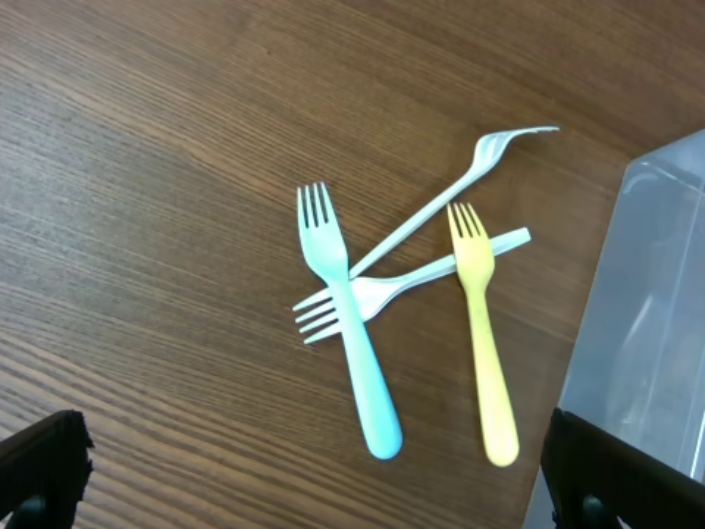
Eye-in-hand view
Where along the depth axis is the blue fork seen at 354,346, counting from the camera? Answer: ~26.6 centimetres.
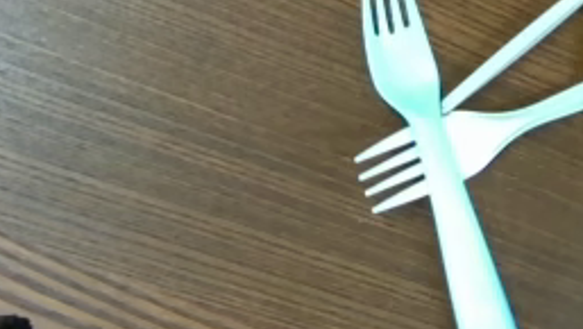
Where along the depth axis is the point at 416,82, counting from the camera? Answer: ~26.4 centimetres.
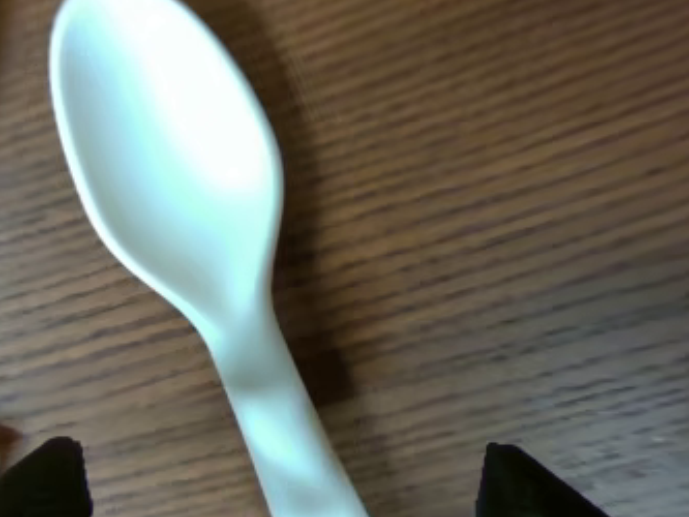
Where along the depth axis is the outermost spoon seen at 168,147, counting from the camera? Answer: ~11.0 centimetres.
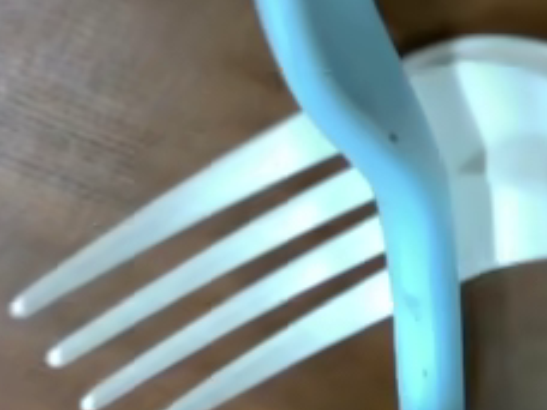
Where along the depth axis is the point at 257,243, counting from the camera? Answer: ~9.1 centimetres.
